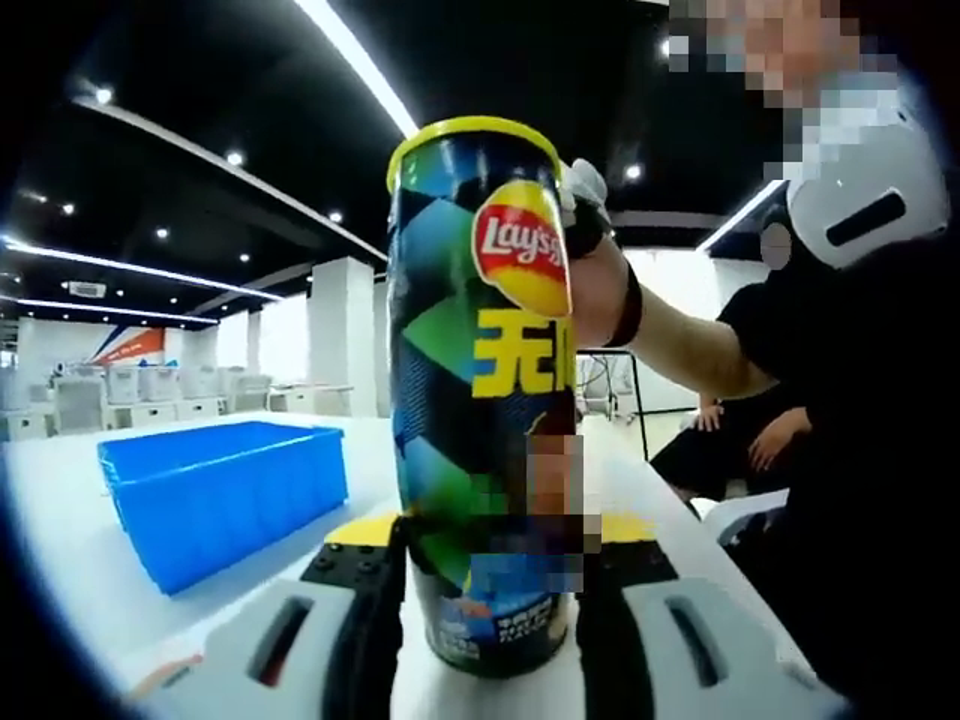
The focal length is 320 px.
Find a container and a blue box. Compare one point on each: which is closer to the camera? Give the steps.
Container: pixel (482, 341), depth ≈ 8.0 cm
Blue box: pixel (272, 471), depth ≈ 18.3 cm
Depths: 8.0 < 18.3
Closer to the camera: container
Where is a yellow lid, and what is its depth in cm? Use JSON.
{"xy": [474, 123], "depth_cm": 8.0}
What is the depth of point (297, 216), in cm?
312.9
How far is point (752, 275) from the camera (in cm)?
418.2
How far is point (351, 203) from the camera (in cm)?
318.2
